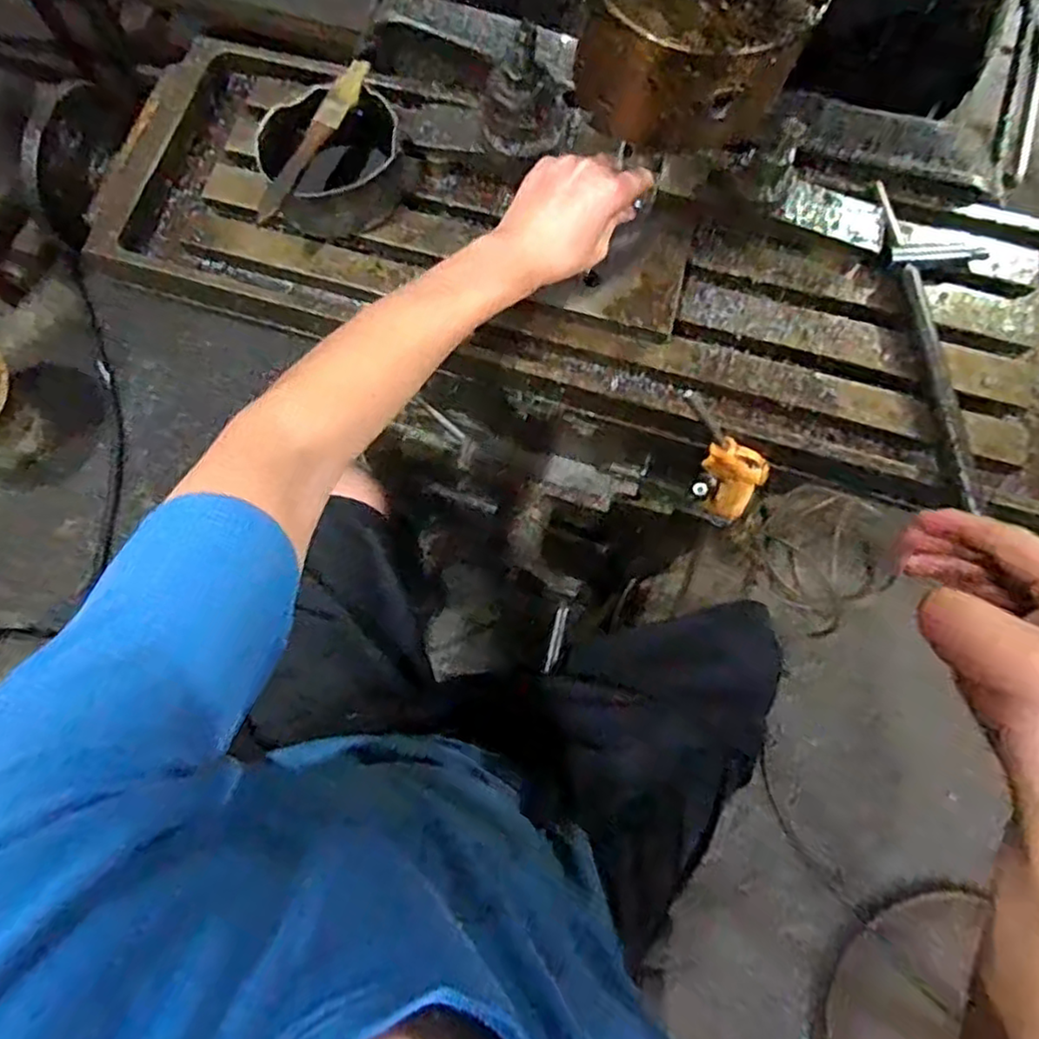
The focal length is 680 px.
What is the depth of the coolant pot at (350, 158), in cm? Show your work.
Opposite edges: (257, 165), (416, 165)
Actual size parallel to the image plane: about 12.5 cm
Size in pixels = 416 - 257 = 159 px
Distance = focal length * actual size / size in pixels = 680 * 12.5 / 159 = 53.5 cm
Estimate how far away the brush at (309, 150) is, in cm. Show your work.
Opposite edges: (367, 61), (256, 216)
Actual size parallel to the image plane: about 14.2 cm
Size in pixels = sqrt((367 - 256)^2 + (216 - 61)^2) = 191 px
Distance = focal length * actual size / size in pixels = 680 * 14.2 / 191 = 50.6 cm
